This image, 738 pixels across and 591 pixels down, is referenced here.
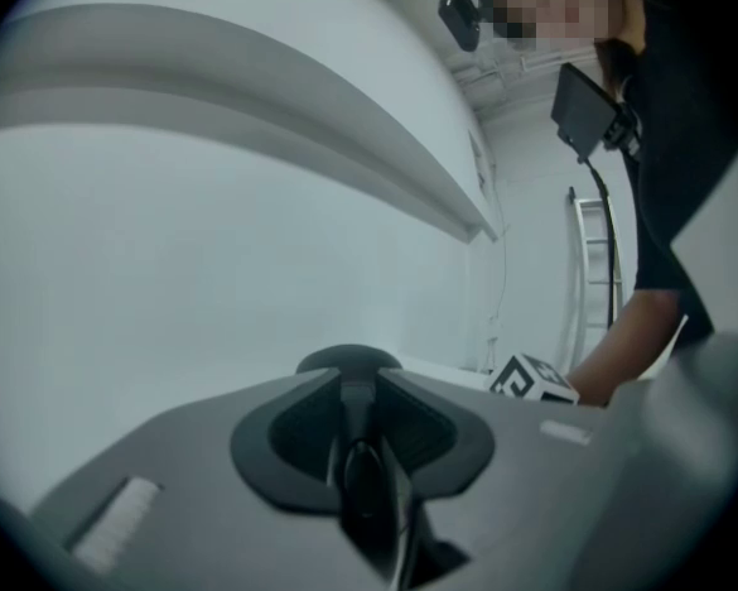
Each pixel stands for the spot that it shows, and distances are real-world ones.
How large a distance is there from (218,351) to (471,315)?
1.389 m

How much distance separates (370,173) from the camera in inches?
19.61

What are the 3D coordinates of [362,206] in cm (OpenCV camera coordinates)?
(-1.6, -24.8, 49.2)

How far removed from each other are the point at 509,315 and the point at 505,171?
1348 millimetres

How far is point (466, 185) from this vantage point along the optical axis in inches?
28.53

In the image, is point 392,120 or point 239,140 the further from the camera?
point 392,120

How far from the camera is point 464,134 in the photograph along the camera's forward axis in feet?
2.712

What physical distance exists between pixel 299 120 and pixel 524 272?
1829mm

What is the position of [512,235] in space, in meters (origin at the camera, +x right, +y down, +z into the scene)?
(1.273, -0.501, 1.402)

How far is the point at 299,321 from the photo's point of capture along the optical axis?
15.38 inches

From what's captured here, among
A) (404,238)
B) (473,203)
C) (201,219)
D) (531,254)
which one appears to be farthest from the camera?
(531,254)

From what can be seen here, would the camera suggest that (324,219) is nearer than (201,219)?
No

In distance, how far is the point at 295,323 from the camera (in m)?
0.385

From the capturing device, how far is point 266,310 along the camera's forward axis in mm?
338

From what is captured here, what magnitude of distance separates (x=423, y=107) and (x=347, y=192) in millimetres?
425

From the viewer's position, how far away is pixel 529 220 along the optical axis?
129.7 cm

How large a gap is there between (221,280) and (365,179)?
45.1 cm

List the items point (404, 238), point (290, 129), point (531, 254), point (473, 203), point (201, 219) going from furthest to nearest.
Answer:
point (531, 254)
point (473, 203)
point (404, 238)
point (290, 129)
point (201, 219)

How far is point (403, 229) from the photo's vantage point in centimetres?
63.5

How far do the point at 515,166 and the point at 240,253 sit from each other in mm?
2215

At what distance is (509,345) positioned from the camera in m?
1.463

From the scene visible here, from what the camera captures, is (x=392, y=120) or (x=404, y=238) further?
(x=404, y=238)

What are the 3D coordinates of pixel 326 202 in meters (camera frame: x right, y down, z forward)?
(-0.100, -0.219, 0.407)
